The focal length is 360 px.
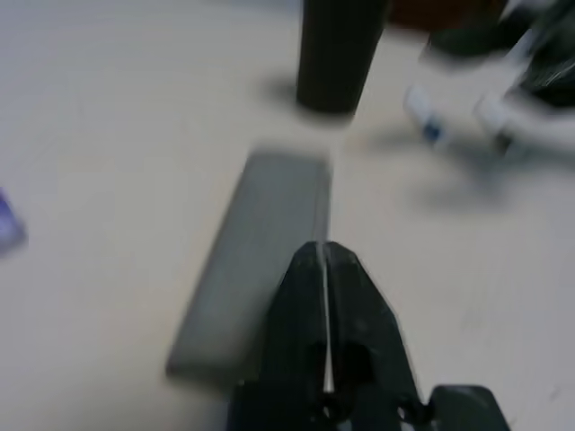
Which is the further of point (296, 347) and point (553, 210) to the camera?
point (553, 210)

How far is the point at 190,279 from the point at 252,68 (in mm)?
305

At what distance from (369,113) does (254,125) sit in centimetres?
11.9

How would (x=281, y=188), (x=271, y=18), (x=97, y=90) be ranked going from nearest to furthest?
(x=281, y=188)
(x=97, y=90)
(x=271, y=18)

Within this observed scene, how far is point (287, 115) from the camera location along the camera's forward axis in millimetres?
328

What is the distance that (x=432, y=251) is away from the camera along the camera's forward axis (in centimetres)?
21.4

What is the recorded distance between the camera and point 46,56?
0.373m

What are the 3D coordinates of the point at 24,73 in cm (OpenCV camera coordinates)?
(-25.5, -14.1, 33.7)

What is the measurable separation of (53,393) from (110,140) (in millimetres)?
189

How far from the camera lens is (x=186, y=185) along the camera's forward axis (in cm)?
23.7

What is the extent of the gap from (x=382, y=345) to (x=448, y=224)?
183mm

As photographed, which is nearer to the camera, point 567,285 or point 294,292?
point 294,292

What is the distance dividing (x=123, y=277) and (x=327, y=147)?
18.6cm

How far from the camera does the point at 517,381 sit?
0.516 feet

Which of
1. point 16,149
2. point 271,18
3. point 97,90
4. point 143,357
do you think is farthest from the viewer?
point 271,18

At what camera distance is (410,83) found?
0.423 meters

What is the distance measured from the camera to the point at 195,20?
0.532m

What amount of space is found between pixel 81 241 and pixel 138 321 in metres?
0.065

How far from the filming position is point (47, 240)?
0.627ft

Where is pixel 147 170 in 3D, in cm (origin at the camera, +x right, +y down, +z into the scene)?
(-9.8, -3.4, 24.5)

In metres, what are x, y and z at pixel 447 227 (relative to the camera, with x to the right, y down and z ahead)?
(0.105, 0.006, 0.232)

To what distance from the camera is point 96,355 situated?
5.81 inches
